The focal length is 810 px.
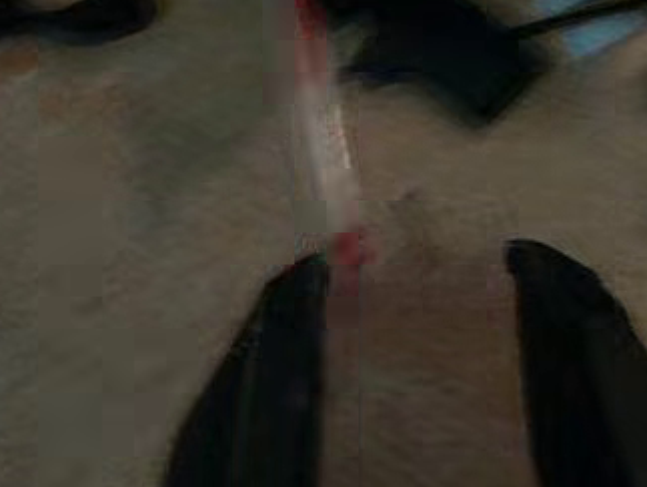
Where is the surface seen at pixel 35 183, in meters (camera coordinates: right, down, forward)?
(-0.075, -0.016, 0.214)

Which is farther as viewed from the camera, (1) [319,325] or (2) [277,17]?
(2) [277,17]

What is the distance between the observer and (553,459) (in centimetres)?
8.7

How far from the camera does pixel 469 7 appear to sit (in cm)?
19.7

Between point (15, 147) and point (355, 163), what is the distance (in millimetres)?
94

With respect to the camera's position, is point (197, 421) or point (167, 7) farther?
point (167, 7)

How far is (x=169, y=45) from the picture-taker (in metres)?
0.22

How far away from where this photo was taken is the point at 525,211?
181mm

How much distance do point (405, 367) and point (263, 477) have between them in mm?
103

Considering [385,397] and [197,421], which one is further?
[385,397]

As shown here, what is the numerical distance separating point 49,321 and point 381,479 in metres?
0.09

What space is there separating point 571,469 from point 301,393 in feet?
0.09

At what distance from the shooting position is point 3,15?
233mm

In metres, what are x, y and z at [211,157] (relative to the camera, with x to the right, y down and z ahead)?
(-0.028, -0.022, 0.206)

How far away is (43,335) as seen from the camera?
19.6 centimetres

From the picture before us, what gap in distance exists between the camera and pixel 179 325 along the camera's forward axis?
7.47 inches

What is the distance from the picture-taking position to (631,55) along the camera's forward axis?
0.19 meters

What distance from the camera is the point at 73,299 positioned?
0.20 meters

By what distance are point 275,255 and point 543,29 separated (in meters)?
0.09

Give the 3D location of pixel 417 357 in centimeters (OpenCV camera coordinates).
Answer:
(2.0, 2.4, 17.4)

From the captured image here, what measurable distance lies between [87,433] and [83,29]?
11.1cm
